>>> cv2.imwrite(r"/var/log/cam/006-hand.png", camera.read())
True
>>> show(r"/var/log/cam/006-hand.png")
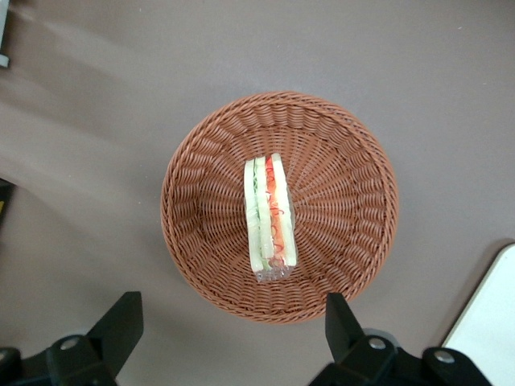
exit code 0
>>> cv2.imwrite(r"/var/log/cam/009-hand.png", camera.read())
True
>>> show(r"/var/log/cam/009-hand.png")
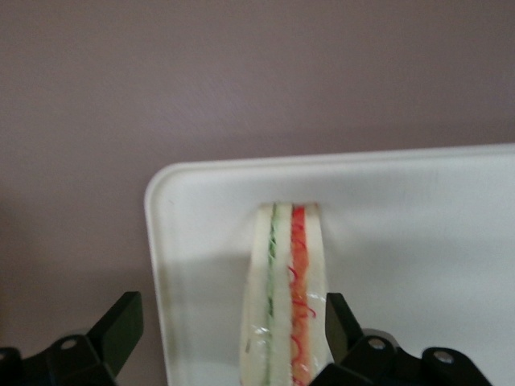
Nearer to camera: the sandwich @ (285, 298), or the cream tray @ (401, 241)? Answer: the sandwich
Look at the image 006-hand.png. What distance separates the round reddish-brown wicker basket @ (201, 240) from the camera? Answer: approx. 17.0 inches
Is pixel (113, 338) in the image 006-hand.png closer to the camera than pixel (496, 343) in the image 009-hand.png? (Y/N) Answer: Y
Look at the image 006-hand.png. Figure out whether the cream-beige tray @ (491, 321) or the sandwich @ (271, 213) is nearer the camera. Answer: the sandwich
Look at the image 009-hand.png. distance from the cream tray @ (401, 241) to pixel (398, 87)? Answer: approx. 4.9 inches
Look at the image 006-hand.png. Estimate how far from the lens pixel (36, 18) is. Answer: approx. 16.0 inches
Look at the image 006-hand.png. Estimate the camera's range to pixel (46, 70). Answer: approx. 16.4 inches
